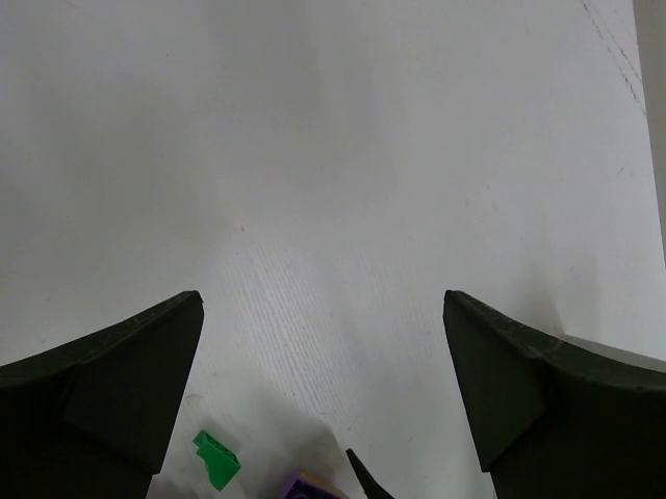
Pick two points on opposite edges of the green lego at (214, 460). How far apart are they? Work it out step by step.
Real size ~ 3.5 cm
Endpoints: (193, 439), (232, 478)
Apparent size = sqrt((232 - 193)**2 + (478 - 439)**2) = 55 px
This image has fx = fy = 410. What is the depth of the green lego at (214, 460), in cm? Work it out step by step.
Distance from the camera = focal length * real size / apparent size = 410 * 3.5 / 55 = 26.1 cm
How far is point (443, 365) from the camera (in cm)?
35.5
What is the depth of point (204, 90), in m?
0.25
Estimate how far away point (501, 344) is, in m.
0.10
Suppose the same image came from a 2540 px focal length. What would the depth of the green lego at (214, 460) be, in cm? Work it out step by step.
Distance from the camera = focal length * real size / apparent size = 2540 * 3.5 / 55 = 161.6 cm
